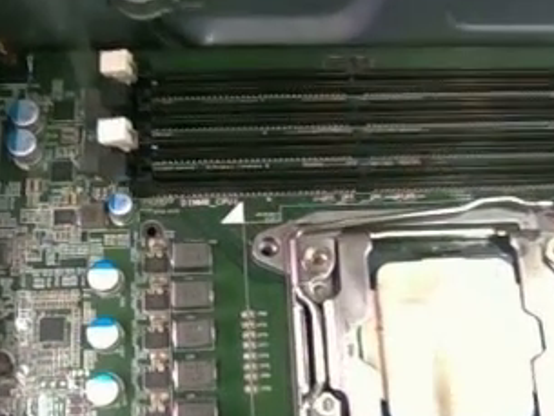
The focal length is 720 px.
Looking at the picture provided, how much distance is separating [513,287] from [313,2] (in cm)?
9.9

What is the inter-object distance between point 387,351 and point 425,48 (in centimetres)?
9.6

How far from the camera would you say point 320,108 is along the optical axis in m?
0.216

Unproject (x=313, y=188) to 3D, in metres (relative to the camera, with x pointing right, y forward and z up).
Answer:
(0.011, 0.211, 0.006)

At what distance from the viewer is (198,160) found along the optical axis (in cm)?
21.0

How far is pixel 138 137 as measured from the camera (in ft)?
0.645

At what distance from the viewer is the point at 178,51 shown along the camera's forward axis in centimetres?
21.8

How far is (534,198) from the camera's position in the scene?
0.710ft

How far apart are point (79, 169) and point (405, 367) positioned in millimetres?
107

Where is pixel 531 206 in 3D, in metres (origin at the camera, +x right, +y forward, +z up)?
(0.074, 0.211, 0.001)

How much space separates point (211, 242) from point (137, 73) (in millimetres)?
52

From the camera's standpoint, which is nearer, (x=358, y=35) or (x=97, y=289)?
(x=97, y=289)

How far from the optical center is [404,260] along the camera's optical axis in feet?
0.663

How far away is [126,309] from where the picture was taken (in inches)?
7.74

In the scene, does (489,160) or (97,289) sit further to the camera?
(489,160)

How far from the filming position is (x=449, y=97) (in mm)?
222

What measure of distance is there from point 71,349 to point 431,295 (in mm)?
98

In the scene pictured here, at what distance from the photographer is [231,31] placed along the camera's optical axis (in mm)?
219

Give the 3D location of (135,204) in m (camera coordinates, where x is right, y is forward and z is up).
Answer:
(-0.040, 0.203, 0.001)

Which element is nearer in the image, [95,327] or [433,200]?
[95,327]

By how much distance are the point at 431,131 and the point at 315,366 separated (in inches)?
3.09
